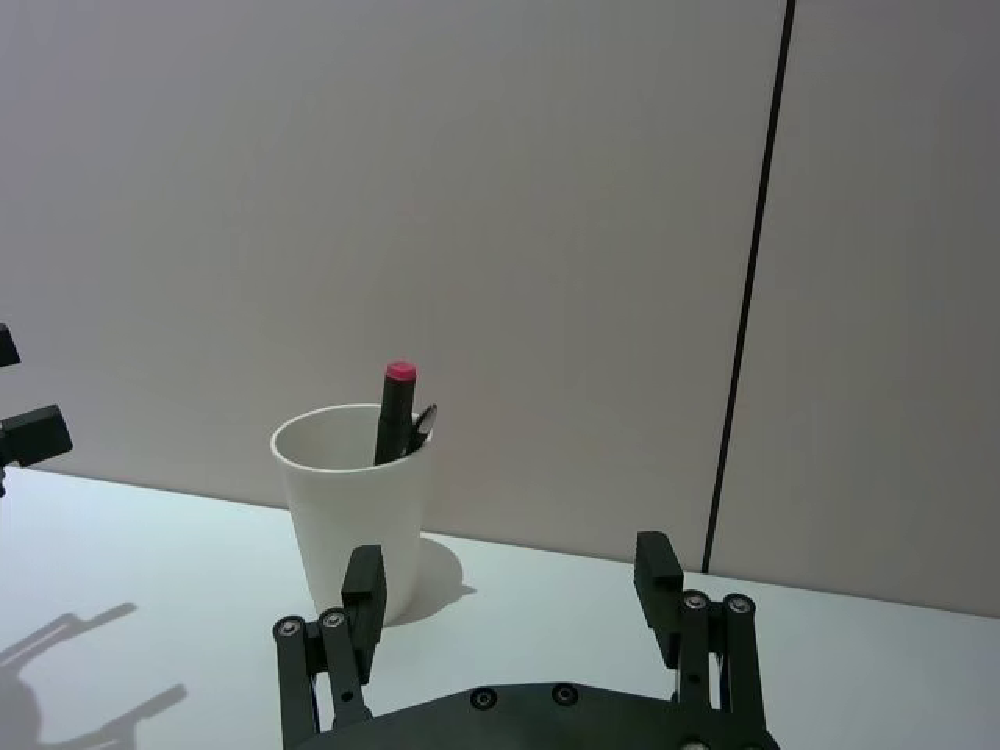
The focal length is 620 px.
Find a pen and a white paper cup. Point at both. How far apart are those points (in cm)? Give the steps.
Pen: pixel (400, 374), depth ≈ 30.8 cm
White paper cup: pixel (349, 503), depth ≈ 31.6 cm
Gap in the image plane ≈ 7.2 cm
Depth gap = 31.6 - 30.8 = 0.8 cm
Straight-line distance = sqrt(gap in the image plane^2 + depth gap^2) = sqrt(7.2^2 + 0.8^2) = 7.2 cm
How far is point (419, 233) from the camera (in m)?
0.386
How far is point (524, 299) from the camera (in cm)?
38.3
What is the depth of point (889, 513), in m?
0.372
